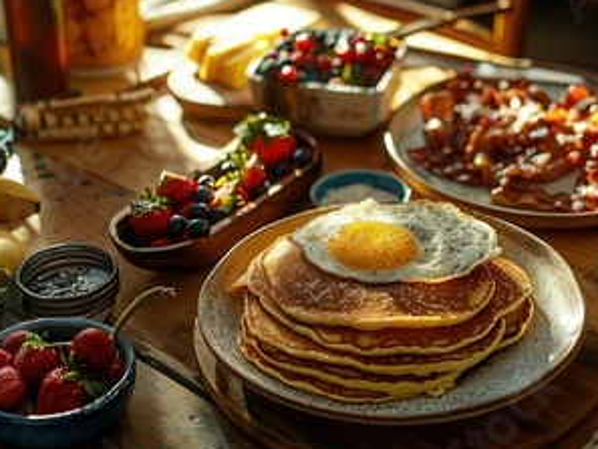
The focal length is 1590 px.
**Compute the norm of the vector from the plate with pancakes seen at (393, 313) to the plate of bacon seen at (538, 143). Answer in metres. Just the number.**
0.358

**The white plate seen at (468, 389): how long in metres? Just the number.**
0.262

